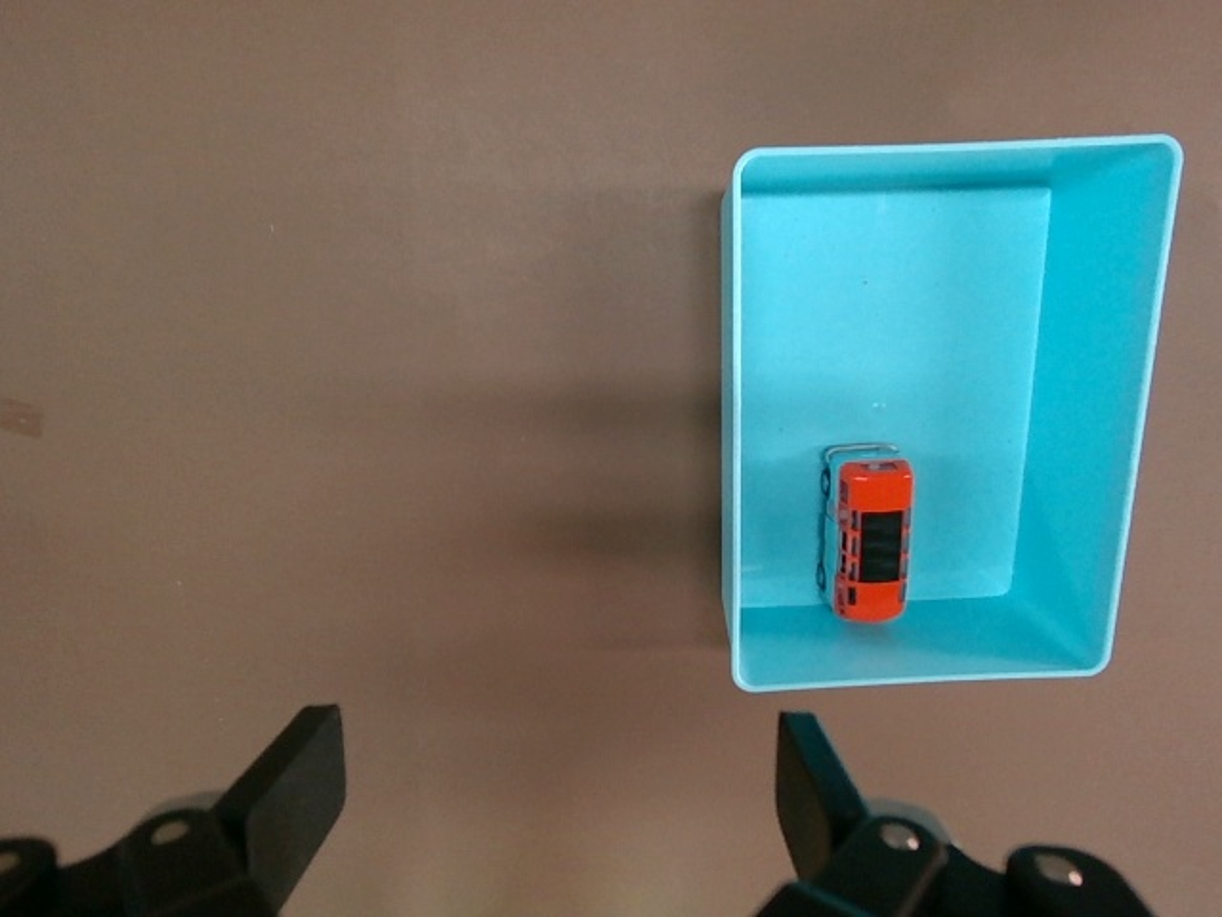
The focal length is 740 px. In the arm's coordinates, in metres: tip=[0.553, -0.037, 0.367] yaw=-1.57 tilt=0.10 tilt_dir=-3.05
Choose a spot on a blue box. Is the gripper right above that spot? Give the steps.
Blue box: pixel (1077, 402)
Where the gripper would land: (590, 435)
Offset right in the picture ≈ 0.311 m
Offset up in the picture ≈ 0.029 m
Picture right, in the arm's axes = (cos(yaw), sin(yaw)) = (cos(-1.57), sin(-1.57)) = (0.001, -1.000)
Picture up, in the arm's axes = (-sin(yaw), cos(yaw)) = (1.000, 0.001)
Move = offset right * picture right + offset up * picture up = 0.311 * (0.001, -1.000) + 0.029 * (1.000, 0.001) = (0.029, -0.311) m
Target = tip + move = (0.553, -0.037) + (0.029, -0.311) = (0.582, -0.348) m
Length of the move = sqrt(0.029^2 + (-0.311)^2) = 0.312 m
Lined up (within 0.02 m)? 0.312 >= 0.02, so no
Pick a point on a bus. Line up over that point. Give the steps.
Bus: pixel (873, 543)
Where the gripper would land: (590, 435)
Offset right in the picture ≈ 0.186 m
Offset up in the picture ≈ -0.063 m
Picture right, in the arm's axes = (cos(yaw), sin(yaw)) = (cos(-1.57), sin(-1.57)) = (0.001, -1.000)
Picture up, in the arm's axes = (-sin(yaw), cos(yaw)) = (1.000, 0.001)
Move = offset right * picture right + offset up * picture up = 0.186 * (0.001, -1.000) + (-0.063) * (1.000, 0.001) = (-0.063, -0.186) m
Target = tip + move = (0.553, -0.037) + (-0.063, -0.186) = (0.490, -0.223) m
Length of the move = sqrt((-0.063)^2 + (-0.186)^2) = 0.196 m
Already lined up (within 0.02 m)? 0.196 >= 0.02, so no
